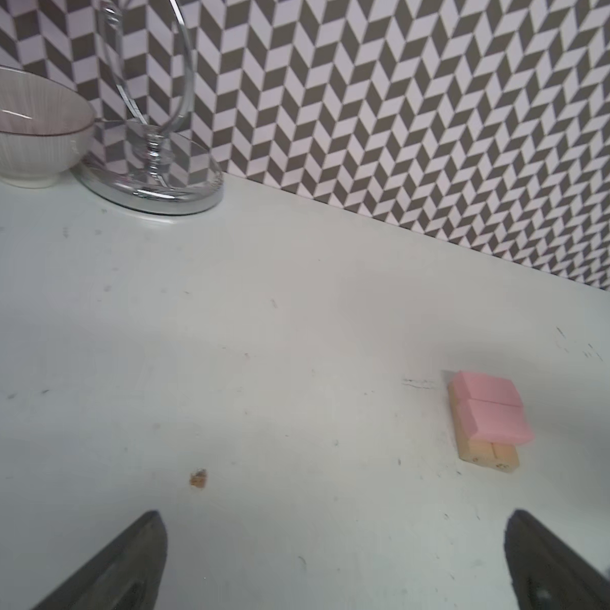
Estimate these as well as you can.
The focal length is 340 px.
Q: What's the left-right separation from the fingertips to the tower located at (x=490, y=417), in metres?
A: 0.140 right
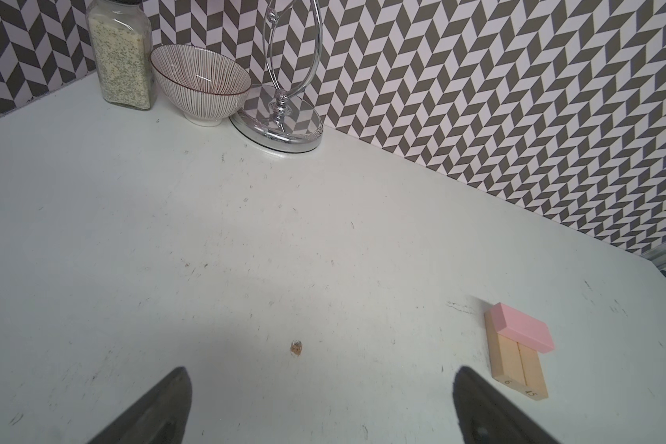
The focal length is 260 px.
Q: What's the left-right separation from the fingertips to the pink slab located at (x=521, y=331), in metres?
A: 0.221 right
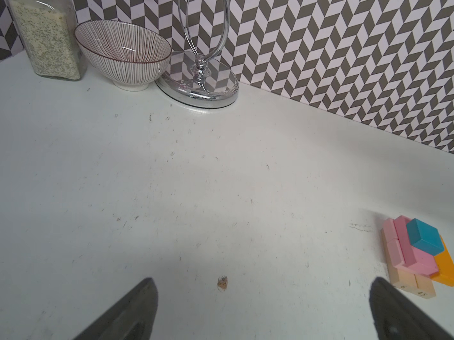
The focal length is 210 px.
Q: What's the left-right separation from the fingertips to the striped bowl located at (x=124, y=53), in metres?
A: 0.211 left
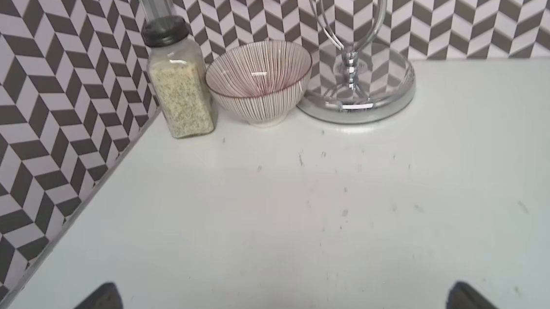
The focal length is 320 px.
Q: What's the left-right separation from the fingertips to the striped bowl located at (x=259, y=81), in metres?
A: 0.016 left
